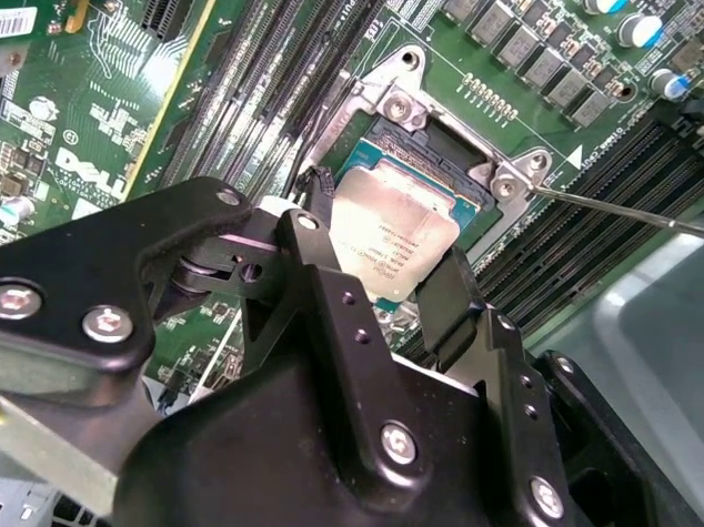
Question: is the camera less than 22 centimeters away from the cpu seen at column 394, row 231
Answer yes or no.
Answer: Yes

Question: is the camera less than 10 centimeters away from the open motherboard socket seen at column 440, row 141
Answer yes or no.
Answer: No

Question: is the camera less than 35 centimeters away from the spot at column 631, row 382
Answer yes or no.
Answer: Yes

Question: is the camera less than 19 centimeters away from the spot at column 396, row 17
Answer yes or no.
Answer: Yes

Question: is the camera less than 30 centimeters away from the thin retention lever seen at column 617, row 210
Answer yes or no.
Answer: Yes

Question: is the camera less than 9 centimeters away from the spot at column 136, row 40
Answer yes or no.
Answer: No

